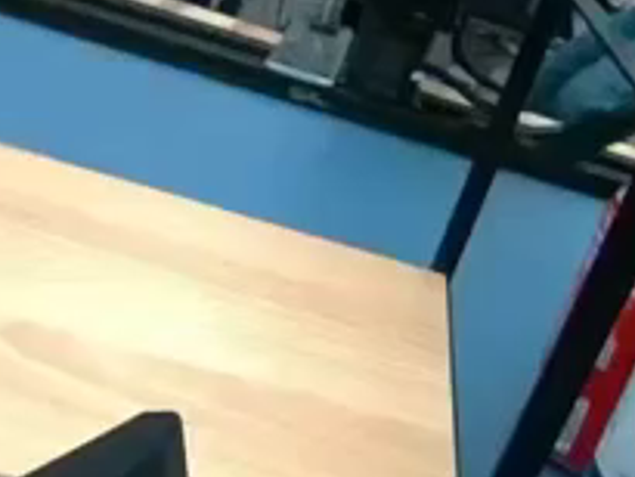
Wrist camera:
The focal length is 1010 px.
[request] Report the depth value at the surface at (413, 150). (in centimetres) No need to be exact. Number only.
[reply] 74
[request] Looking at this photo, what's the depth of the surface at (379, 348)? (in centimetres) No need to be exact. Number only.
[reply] 36
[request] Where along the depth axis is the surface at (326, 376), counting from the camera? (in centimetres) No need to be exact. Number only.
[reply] 34
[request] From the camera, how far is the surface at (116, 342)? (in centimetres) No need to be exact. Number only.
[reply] 32
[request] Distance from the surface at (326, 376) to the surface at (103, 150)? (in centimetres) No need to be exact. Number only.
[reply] 29
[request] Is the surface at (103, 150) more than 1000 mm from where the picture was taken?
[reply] nope
